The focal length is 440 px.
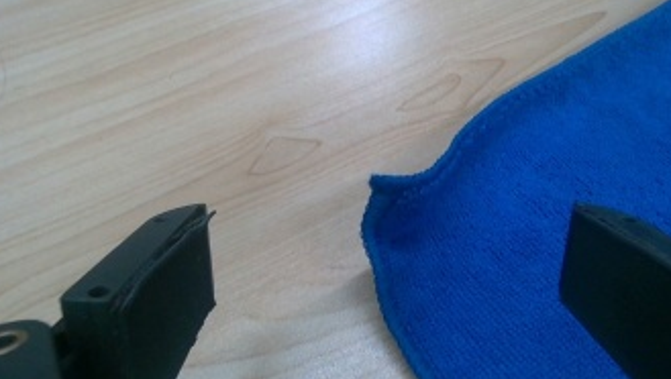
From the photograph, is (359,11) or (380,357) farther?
(359,11)

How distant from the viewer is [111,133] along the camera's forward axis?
185 millimetres

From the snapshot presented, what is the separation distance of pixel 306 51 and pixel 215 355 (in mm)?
143

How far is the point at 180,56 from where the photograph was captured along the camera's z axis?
0.212 m

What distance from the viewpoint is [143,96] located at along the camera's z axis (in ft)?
0.646

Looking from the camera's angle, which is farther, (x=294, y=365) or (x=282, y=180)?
(x=282, y=180)

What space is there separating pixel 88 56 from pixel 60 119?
41 mm

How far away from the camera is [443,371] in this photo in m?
0.129

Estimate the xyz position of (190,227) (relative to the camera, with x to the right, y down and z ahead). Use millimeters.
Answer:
(-28, 7, 85)

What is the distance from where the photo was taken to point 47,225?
0.160 metres

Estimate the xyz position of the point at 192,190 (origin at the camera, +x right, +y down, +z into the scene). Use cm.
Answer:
(-5.4, 0.0, 16.8)

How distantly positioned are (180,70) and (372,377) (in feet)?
0.519

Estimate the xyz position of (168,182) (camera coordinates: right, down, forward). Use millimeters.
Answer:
(-64, -3, 170)

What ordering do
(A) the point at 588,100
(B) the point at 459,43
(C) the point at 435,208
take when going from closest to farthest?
(C) the point at 435,208, (A) the point at 588,100, (B) the point at 459,43

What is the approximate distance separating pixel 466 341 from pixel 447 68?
4.98 inches

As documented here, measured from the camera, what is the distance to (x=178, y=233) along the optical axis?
8.1 cm

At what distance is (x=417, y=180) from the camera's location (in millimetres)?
159

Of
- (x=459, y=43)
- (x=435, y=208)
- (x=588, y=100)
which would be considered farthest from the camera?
(x=459, y=43)

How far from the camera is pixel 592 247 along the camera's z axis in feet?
0.291

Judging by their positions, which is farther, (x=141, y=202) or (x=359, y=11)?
(x=359, y=11)

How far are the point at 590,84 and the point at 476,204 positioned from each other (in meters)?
0.085

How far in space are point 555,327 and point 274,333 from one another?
88 millimetres

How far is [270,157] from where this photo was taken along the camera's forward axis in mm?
177
